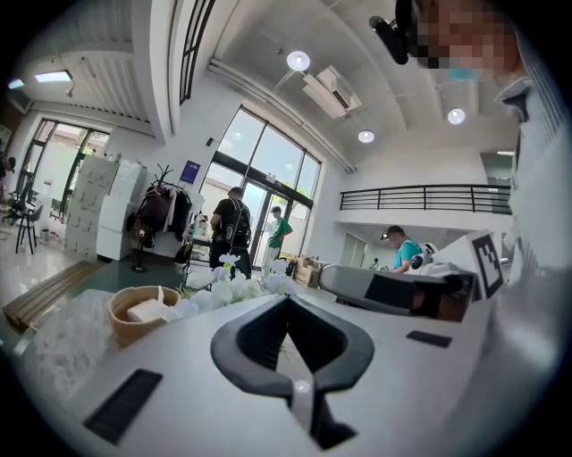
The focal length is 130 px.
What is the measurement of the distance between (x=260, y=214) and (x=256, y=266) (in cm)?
148.3

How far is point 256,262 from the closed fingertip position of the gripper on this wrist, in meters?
3.83

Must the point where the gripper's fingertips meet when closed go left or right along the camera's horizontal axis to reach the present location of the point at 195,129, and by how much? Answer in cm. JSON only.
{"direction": "left", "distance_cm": 203.4}

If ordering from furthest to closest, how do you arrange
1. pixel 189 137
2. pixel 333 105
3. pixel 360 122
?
1. pixel 360 122
2. pixel 333 105
3. pixel 189 137

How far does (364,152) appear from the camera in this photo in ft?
16.07

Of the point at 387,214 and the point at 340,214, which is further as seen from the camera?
the point at 340,214

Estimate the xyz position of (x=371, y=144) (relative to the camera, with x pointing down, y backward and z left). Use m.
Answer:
(-3.589, -4.655, -3.698)

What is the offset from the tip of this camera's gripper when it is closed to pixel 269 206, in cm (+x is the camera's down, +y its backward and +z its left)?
(-66.8, -375.7, 45.4)

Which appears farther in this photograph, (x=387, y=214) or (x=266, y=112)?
(x=387, y=214)

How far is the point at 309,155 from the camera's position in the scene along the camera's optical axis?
15.577 feet

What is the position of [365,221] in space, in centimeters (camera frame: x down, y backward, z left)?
(-21.3, -441.5, -286.8)

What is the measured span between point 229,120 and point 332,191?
13.936 ft

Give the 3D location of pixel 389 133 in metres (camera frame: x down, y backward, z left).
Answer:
(-3.672, -3.820, -4.047)

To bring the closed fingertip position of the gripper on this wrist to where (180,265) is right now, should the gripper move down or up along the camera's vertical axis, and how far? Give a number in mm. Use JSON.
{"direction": "down", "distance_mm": 727}

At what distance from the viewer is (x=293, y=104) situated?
3.52m

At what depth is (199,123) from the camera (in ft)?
7.73

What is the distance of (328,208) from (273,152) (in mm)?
2846

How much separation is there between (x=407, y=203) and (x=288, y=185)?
3.98 meters

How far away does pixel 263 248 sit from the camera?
3.82 meters

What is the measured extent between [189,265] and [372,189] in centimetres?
584.7

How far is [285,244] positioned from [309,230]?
99.3 cm

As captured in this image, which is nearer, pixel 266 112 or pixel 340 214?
pixel 266 112

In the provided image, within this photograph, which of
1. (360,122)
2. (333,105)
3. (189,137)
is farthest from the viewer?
(360,122)

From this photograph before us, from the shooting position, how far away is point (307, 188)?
4.79m

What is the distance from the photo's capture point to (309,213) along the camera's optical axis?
15.842ft

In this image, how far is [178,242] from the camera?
7.551 ft

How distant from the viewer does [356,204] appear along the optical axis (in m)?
4.92
